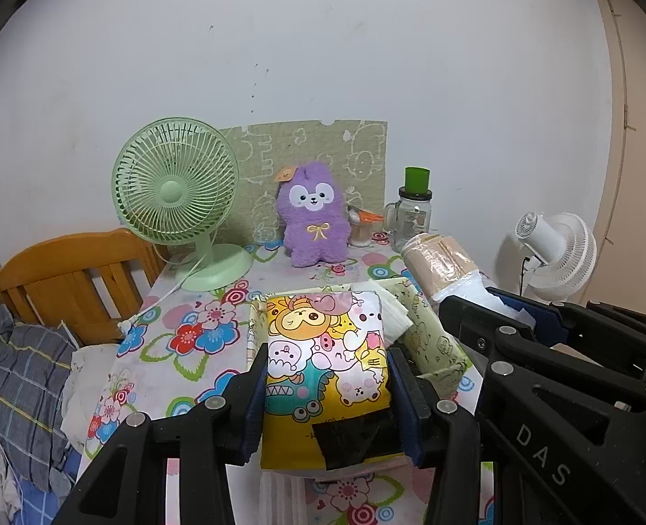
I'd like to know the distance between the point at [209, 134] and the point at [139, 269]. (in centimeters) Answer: 47.8 cm
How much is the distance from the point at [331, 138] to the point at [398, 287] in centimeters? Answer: 40.2 cm
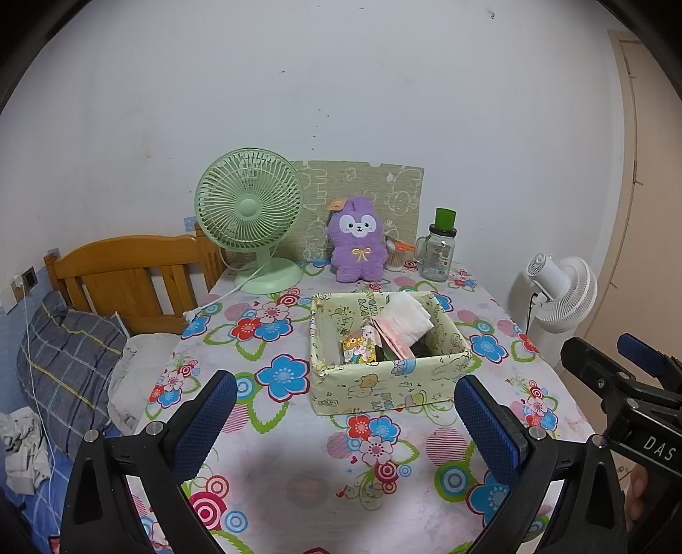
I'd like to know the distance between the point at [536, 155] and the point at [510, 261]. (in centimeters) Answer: 40.9 cm
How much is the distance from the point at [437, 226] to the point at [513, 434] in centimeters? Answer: 61.3 cm
